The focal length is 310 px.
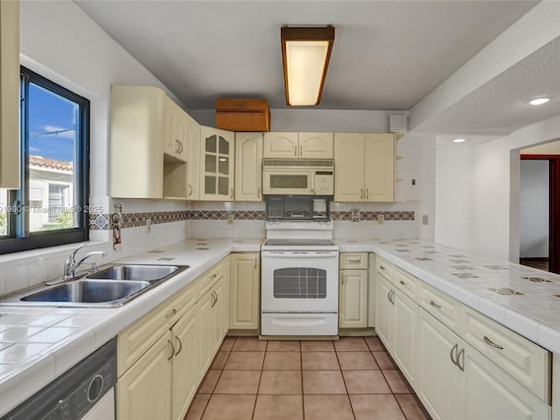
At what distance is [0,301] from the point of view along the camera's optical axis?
4.13 ft

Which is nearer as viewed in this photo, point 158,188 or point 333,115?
point 158,188

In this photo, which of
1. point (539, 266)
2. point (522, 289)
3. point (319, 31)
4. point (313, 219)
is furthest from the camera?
point (539, 266)

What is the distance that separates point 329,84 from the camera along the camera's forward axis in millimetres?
2814

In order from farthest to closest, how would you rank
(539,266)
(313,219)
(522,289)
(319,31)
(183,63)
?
(539,266), (313,219), (183,63), (319,31), (522,289)

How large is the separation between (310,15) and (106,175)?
1621mm

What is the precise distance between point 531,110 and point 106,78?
337cm

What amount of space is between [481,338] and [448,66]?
204 cm

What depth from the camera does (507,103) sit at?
2.40 m

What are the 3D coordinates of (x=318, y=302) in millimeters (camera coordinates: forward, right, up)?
(2944, 378, -884)

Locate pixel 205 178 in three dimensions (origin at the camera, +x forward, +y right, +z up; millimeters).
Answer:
(3055, -724, 304)

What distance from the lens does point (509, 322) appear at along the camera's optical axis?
1116 mm

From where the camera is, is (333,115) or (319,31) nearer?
(319,31)

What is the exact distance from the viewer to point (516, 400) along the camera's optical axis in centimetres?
109

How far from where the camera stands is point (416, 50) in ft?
7.06

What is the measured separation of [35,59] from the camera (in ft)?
5.01

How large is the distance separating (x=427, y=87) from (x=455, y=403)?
2513 millimetres

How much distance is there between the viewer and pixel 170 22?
6.32 ft

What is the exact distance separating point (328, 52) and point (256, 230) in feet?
7.13

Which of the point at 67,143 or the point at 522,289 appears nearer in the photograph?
the point at 522,289

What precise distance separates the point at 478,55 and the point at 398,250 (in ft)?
5.23

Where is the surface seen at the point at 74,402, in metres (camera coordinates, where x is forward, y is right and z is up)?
(0.90, -0.58, -0.55)

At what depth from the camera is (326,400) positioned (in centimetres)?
206
